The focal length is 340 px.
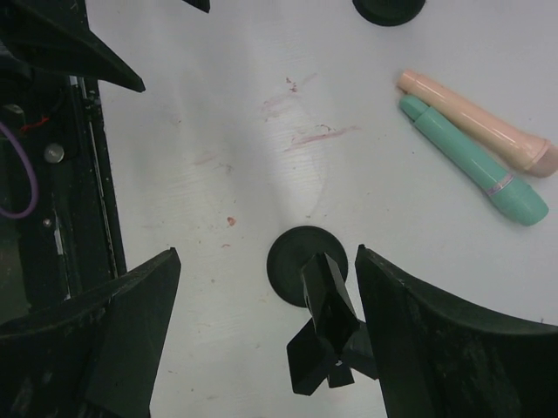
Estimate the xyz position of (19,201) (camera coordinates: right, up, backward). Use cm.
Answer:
(-38.0, 1.4, -49.1)

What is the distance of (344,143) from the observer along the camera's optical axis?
484 millimetres

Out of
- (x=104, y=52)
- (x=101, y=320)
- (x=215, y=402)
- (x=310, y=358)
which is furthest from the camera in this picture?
(x=215, y=402)

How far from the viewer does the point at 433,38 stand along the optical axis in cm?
49.4

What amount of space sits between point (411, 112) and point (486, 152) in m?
0.119

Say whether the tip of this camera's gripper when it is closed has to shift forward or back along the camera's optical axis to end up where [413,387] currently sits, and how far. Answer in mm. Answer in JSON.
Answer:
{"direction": "back", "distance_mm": 63}

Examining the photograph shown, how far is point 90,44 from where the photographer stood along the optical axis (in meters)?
0.210

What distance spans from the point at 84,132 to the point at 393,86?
1.501ft

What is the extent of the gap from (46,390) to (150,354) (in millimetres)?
52

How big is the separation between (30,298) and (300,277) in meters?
0.381

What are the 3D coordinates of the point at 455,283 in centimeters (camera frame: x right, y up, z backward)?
(23.6, -9.8, -46.1)

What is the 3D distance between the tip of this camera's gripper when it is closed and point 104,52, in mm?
174

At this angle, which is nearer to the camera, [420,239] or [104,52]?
[104,52]

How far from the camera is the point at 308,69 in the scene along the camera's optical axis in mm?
496

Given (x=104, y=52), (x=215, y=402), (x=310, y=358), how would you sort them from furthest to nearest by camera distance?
(x=215, y=402)
(x=104, y=52)
(x=310, y=358)

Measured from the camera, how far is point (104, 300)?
3.53 inches

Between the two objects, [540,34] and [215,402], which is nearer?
[215,402]

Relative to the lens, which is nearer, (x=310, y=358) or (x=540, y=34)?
(x=310, y=358)

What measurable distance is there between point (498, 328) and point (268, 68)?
49.8 centimetres

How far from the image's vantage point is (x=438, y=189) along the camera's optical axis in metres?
0.474

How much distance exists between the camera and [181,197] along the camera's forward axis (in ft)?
1.593

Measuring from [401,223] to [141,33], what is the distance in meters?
0.474

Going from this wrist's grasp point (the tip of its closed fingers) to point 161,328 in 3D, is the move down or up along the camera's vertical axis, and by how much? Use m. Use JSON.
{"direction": "down", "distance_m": 0.024}

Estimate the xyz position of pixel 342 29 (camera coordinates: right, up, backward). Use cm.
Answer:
(9.0, 26.8, -50.0)

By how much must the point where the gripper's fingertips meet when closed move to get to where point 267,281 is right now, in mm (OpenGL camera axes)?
(-13, -77, -321)

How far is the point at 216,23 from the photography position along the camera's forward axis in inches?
20.02

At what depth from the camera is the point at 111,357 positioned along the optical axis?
3.48 inches
